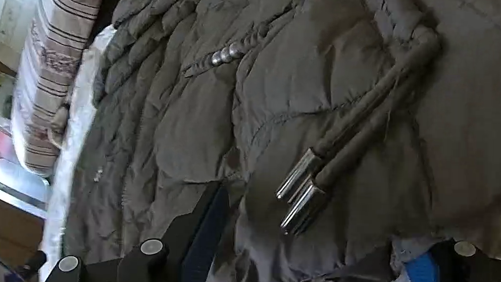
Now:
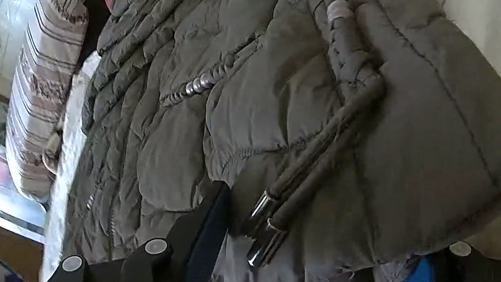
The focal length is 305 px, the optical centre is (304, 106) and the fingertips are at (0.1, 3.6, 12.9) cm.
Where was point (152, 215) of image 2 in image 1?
[170, 188]
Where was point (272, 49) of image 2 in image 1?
[314, 12]
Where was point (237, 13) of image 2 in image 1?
out of view
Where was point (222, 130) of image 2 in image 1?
[255, 96]
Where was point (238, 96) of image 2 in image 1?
[274, 62]
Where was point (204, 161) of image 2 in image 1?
[233, 130]
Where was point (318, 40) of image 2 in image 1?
[362, 8]
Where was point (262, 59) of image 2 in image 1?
[302, 25]
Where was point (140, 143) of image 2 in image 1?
[158, 115]
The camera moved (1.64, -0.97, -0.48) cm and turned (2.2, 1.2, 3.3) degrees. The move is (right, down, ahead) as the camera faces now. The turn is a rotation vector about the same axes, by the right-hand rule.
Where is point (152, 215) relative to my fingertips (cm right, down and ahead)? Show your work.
Same point in image 1: (170, 188)
Lens distortion: too large to triangulate
Depth by eye ≈ 17.4 cm
Right of the camera ≈ -10.0 cm
Down from the camera ≈ 7.2 cm
Offset = (right, down, depth) - fingertips = (-10.0, 7.2, 17.4) - (0.1, 3.6, 12.9) = (-10.1, 3.6, 4.5) cm
Would closing now pinch that exact spot? no
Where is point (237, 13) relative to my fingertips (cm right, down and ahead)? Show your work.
Same point in image 1: out of view, so can't triangulate
Depth by eye ≈ 22.5 cm
Right of the camera ≈ -5.2 cm
Down from the camera ≈ -7.2 cm
Offset = (right, down, depth) - fingertips = (-5.2, -7.2, 22.5) - (0.1, 3.6, 12.9) = (-5.3, -10.8, 9.6) cm
Would closing now pinch that exact spot? no
